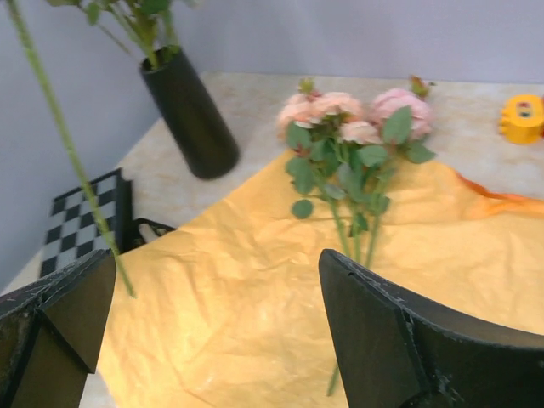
### How far are the pincers' tips from the vase? Tell me briefly.
42.7 centimetres from the fingertips.

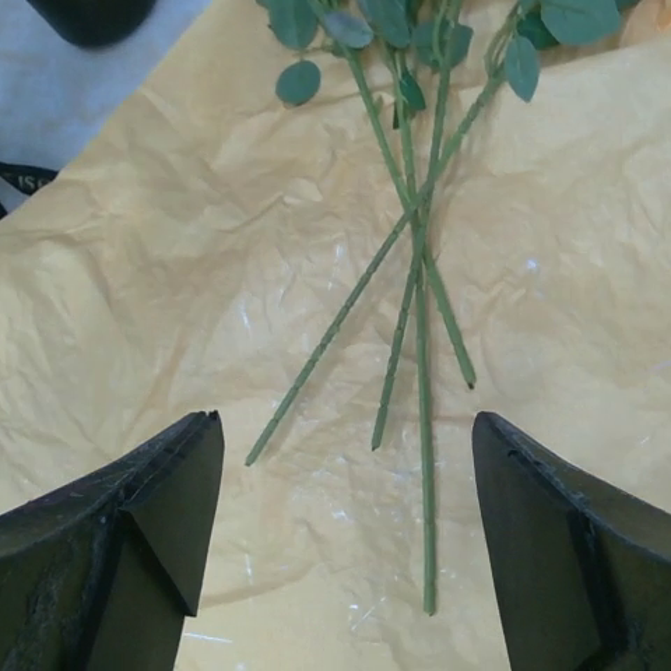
### How far are the pincers' tips from the green stem @ (495, 76)? Tell me briefly.
26.3 centimetres from the fingertips.

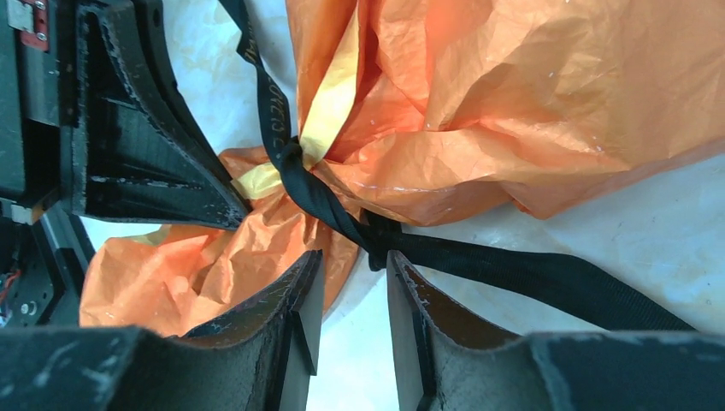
### How far are the pincers' tips from the black ribbon? Tell me briefly.
8.1 centimetres from the fingertips.

